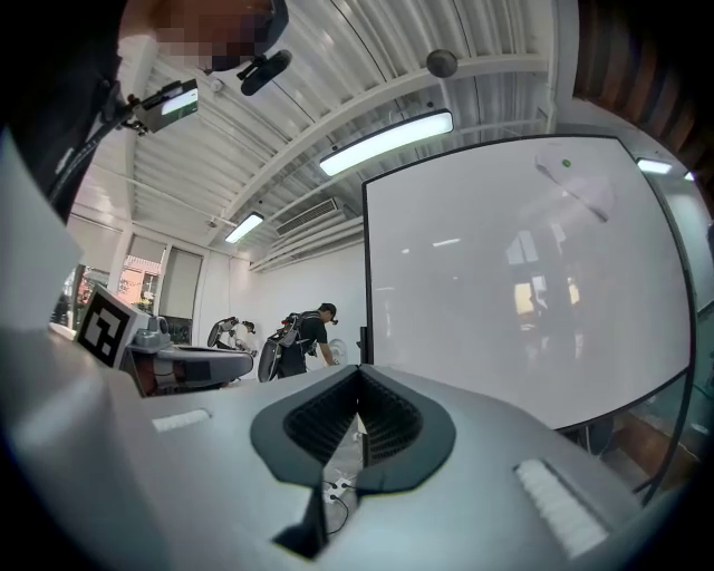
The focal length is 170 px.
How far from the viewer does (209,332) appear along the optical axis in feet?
9.88

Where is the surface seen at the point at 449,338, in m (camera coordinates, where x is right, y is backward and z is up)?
(0.230, -0.387, -0.142)

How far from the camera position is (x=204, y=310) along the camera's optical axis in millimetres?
3025

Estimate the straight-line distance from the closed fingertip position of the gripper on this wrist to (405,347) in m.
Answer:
0.38

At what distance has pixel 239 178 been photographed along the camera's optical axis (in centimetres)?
173.4

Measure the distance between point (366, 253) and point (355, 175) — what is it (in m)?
1.74

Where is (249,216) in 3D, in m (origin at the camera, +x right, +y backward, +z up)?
(-1.580, -2.098, 0.952)

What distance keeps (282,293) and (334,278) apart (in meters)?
1.46

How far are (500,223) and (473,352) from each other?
34.9 cm

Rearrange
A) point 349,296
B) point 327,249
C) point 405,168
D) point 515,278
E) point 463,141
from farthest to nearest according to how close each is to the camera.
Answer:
point 327,249 → point 349,296 → point 463,141 → point 405,168 → point 515,278

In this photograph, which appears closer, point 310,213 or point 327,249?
point 310,213

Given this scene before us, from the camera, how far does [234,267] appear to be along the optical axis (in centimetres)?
375.4

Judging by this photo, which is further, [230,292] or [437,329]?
[230,292]

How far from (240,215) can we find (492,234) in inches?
129.25

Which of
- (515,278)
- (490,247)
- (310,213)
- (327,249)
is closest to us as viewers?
(515,278)

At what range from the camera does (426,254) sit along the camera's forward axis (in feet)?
1.51

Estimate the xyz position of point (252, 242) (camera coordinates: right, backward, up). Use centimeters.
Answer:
(-235.3, -333.5, 89.2)

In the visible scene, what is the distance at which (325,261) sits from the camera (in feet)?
10.20

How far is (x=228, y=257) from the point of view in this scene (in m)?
3.63

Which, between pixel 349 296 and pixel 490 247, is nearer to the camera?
pixel 490 247

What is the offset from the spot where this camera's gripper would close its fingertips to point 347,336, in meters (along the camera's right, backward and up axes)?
(-0.164, -2.419, -0.776)

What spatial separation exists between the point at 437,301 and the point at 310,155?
1967 millimetres

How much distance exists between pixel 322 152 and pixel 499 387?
7.137ft

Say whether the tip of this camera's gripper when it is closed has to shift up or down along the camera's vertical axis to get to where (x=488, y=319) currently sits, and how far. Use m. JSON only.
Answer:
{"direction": "down", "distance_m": 0.037}

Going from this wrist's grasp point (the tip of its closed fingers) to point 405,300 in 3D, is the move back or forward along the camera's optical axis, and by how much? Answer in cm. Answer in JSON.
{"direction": "forward", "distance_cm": 36.0}

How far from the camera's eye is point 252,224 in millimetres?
2276

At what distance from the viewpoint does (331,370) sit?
95mm
